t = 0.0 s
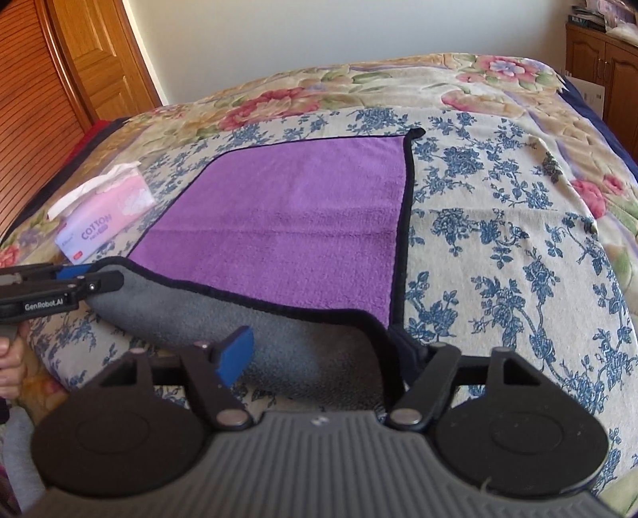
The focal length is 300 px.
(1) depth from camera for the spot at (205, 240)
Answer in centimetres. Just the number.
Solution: 26.5
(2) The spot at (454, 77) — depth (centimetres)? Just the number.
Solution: 54.6
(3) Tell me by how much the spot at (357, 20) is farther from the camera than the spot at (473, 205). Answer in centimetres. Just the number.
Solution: 86.5
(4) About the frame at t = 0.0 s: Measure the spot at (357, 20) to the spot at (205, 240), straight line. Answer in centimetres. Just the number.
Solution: 147.4
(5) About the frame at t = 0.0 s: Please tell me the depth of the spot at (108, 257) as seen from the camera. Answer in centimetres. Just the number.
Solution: 23.7
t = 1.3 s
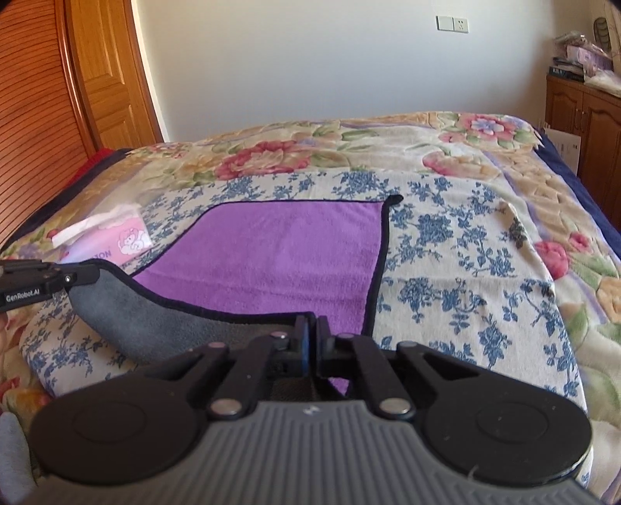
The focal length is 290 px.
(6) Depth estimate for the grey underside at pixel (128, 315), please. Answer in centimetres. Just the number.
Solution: 18.7
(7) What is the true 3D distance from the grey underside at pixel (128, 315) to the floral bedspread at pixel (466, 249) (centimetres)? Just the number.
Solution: 33.3
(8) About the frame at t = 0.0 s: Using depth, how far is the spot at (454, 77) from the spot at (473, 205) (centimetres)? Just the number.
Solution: 52.8
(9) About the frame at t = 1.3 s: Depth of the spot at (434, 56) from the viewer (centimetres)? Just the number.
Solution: 113.0
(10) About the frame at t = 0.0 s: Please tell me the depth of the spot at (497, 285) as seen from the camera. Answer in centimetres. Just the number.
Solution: 17.4
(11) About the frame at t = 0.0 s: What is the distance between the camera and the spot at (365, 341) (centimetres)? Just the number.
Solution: 14.0
